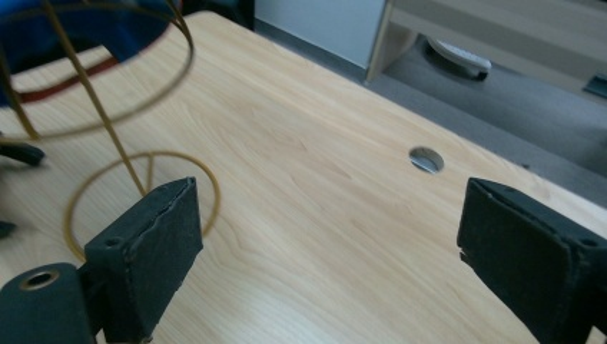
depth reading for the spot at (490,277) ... 83 millimeters.
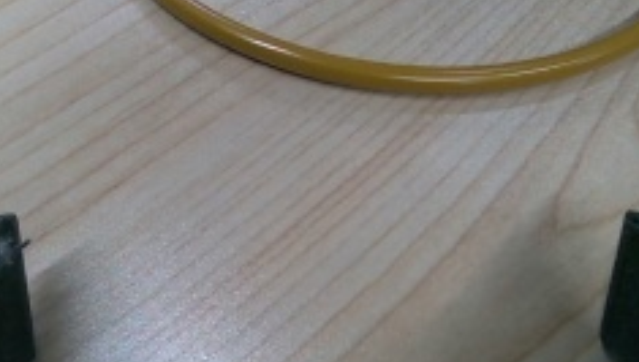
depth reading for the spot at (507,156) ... 112 millimeters.
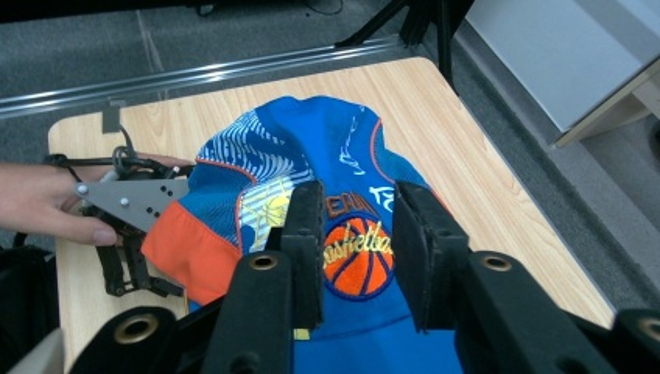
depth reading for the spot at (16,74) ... 1207 millimeters.
